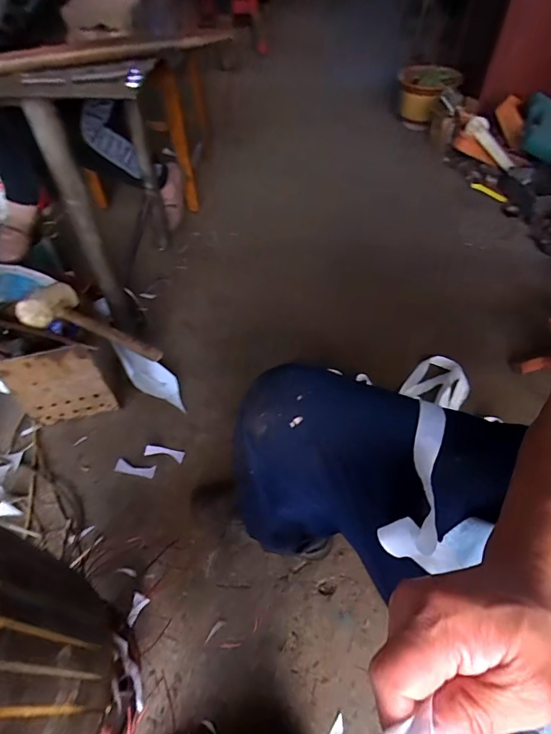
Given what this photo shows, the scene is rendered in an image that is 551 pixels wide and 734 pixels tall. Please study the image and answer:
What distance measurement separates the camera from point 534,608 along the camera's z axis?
0.652 ft

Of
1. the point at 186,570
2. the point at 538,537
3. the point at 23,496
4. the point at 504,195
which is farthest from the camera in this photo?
the point at 504,195

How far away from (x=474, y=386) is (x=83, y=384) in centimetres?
91.5

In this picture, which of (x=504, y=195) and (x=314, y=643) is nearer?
(x=314, y=643)

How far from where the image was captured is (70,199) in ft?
2.53

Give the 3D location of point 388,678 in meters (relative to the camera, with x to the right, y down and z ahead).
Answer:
(0.051, 0.141, 0.188)

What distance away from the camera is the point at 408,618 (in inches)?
8.07

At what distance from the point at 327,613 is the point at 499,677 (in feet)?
2.06

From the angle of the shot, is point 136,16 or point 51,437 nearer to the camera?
point 136,16

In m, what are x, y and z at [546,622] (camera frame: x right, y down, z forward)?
(0.129, 0.121, 0.198)

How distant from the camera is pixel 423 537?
1.151ft

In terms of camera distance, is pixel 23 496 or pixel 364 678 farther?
pixel 23 496

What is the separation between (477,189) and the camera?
1.51 m

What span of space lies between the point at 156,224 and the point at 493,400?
1130mm

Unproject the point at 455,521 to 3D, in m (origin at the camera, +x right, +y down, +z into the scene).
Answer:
(0.169, 0.146, 0.392)

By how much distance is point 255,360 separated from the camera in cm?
105.3

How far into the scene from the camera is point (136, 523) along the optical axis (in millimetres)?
861

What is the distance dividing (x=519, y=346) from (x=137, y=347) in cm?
95.0

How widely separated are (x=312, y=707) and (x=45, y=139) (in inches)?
39.88

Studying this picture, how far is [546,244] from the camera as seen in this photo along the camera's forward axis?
4.103 feet

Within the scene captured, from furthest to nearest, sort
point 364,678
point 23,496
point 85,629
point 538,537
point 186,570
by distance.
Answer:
1. point 23,496
2. point 186,570
3. point 364,678
4. point 85,629
5. point 538,537

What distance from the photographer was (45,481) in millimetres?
882

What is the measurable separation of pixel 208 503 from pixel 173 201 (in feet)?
3.38
